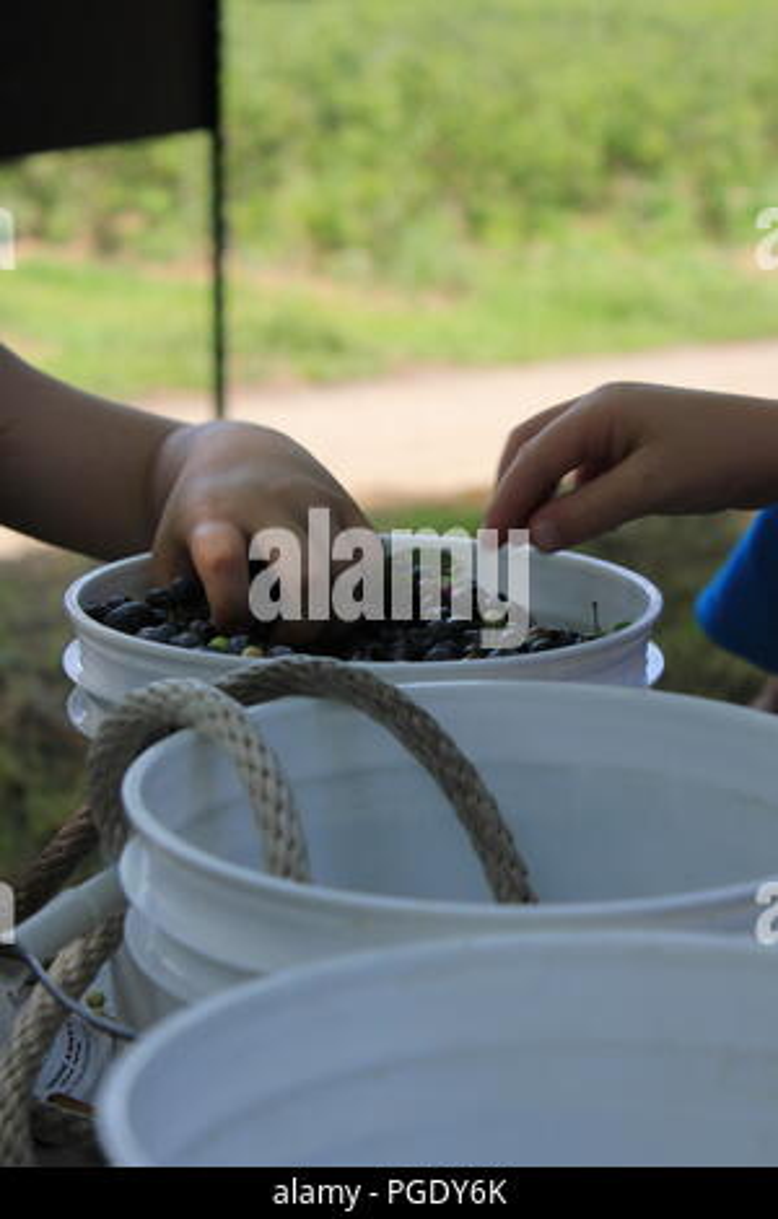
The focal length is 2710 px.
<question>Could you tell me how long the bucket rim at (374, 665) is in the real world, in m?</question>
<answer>0.233 meters.</answer>
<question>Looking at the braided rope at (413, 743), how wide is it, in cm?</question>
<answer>1.4 centimeters.</answer>
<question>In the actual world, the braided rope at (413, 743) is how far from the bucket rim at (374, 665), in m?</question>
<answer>0.092 meters.</answer>
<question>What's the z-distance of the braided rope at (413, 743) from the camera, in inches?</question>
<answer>35.9 inches.</answer>
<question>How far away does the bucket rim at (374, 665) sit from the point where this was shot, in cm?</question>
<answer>100.0 centimeters.</answer>
